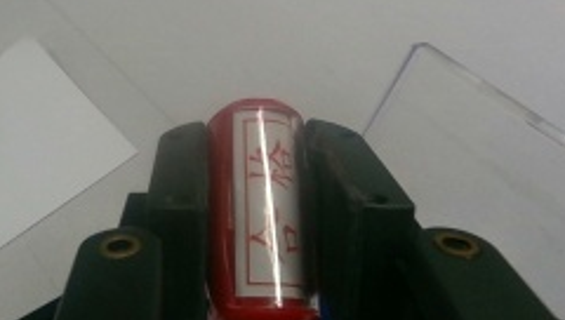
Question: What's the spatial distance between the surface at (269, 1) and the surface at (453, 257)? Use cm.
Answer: 27.5 cm

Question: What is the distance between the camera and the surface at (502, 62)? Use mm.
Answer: 302 mm

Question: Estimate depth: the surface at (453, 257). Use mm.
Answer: 72 mm

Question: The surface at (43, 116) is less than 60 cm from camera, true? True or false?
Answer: true

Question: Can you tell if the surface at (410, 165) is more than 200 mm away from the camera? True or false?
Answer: true

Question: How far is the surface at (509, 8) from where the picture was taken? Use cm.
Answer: 32.9 cm

